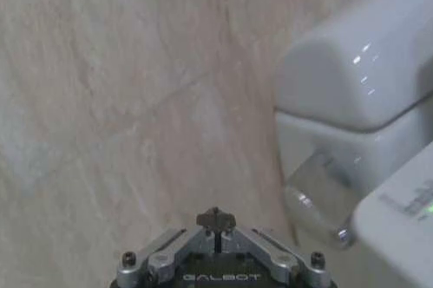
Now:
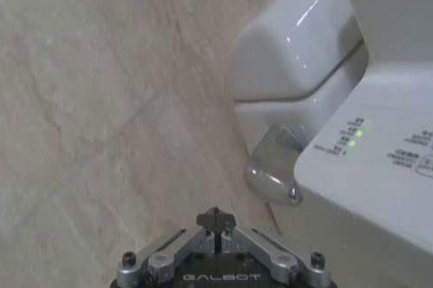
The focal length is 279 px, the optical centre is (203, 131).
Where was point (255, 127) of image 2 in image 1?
[297, 143]
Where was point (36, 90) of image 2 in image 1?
[74, 47]
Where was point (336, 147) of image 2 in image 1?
[411, 206]
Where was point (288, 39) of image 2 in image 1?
[355, 61]
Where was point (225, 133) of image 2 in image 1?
[259, 138]
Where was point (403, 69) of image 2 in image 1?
out of view
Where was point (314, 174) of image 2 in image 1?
[378, 229]
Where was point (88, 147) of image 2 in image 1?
[119, 118]
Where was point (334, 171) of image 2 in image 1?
[405, 234]
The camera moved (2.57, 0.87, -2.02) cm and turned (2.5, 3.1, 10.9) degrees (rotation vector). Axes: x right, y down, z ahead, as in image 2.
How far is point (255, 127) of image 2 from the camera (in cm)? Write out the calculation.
In image 1: (297, 143)
Lens distortion: small
With the camera's turn undone = (297, 143) rotated by (-2.5, -3.1, -10.9) degrees = (282, 139)
Disparity in x = 282 - 255 = 27 px
Pixels from centre = 282 - 203 = 79 px
Depth = (focal length * move right - pixels from centre * move ahead) / disparity = (279 * 2.57 - 79 * (-2.02)) / 27 = (717.03 - (-159.58)) / 27 = 876.61 / 27 = 32.5 cm
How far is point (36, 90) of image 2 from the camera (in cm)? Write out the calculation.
In image 1: (74, 47)
Lens distortion: small, but non-square pixels can throw off triangulation
Estimated depth ≈ 32.9 cm
